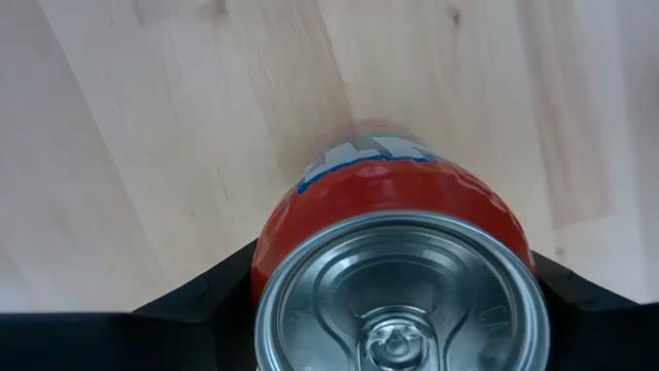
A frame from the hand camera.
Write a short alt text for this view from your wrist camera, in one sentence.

A red can with a silver top sits between black gripper fingers above a light wooden surface.

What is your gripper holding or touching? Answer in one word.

Can

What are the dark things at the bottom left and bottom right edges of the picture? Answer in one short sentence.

They are the black fingers of the gripper.

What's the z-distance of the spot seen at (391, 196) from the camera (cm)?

About 6.1 centimetres.

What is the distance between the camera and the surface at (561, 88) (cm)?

About 17.4 centimetres.

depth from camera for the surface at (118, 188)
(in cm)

About 19.7 centimetres.

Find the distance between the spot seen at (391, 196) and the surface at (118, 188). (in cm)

About 19.3 centimetres.

